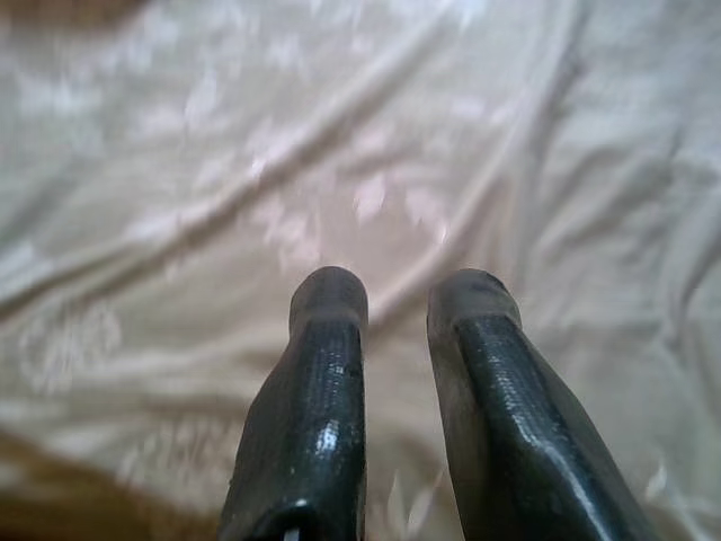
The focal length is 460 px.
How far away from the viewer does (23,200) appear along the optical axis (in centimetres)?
31.1

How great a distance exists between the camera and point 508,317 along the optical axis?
0.074 m

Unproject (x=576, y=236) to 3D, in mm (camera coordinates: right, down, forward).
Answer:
(147, -24, 311)

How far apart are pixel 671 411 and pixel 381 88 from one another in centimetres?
29.9

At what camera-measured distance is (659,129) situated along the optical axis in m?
0.347

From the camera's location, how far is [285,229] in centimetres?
31.0

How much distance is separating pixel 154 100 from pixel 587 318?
1.139 feet

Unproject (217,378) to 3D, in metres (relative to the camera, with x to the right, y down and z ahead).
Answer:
(-0.088, 0.065, 0.277)

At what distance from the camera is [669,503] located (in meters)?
0.263

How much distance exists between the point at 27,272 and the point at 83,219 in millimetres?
48

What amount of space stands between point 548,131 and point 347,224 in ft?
0.549

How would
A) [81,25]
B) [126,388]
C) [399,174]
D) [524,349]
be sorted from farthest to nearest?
[81,25] > [399,174] > [126,388] > [524,349]

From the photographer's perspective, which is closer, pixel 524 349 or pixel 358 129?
pixel 524 349

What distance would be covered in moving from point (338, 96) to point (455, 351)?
12.40 inches

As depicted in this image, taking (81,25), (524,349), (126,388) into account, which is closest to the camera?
(524,349)

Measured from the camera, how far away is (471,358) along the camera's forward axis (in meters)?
0.066

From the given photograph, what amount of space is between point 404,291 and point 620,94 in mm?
244

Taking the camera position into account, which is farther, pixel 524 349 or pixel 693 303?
pixel 693 303

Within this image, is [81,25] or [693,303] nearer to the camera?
[693,303]

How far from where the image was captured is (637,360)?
288 mm

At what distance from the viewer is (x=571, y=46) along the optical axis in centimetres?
37.2

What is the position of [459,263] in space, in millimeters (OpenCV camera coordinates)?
(64, -5, 300)

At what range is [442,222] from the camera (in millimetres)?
311
